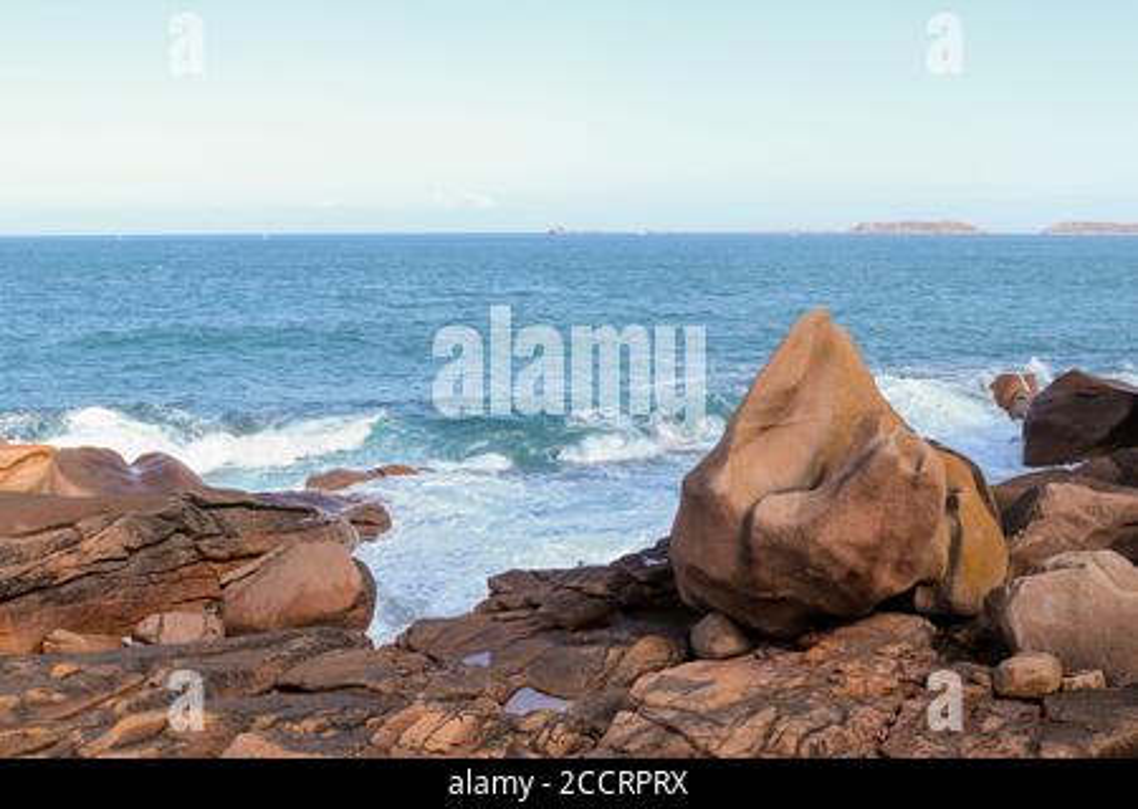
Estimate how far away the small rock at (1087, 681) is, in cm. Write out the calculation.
Edges: (1062, 682), (1106, 679)
Real span ≈ 31.9 cm
Apparent span = √((1106 − 1062)² + (682 − 679)²) = 44 px
Focal length ≈ 1190 px
Depth = focal length × real span ÷ apparent span = 1190 × 31.9 ÷ 44 = 862.8 cm
